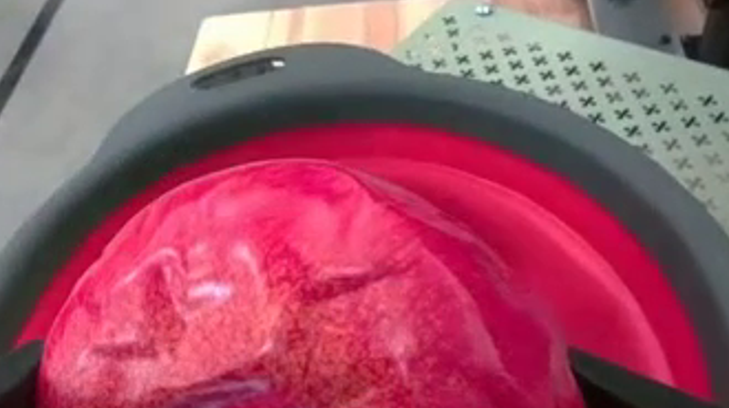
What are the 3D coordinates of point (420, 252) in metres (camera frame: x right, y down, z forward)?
(0.006, 0.006, 0.087)

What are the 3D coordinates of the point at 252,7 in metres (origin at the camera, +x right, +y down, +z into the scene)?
(-0.361, -0.622, 2.281)

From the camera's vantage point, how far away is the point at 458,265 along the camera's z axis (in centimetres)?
8.9

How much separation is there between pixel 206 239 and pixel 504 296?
3.7 cm

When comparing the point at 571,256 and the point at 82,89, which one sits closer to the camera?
the point at 571,256

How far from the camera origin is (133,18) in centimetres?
231.9

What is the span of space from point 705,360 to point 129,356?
140 millimetres

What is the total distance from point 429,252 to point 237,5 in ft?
7.680

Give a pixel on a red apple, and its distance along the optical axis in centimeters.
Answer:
[310,395], 7.8 centimeters

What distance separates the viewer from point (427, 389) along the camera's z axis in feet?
0.258

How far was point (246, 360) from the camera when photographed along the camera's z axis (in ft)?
0.257

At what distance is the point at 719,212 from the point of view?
29.2cm

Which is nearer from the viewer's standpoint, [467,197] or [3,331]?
[3,331]

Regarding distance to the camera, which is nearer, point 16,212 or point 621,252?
point 621,252

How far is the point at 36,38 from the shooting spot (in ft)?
7.553

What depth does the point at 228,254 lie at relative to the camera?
8.6cm

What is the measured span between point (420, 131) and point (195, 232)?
15.4 centimetres

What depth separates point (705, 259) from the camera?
181 millimetres
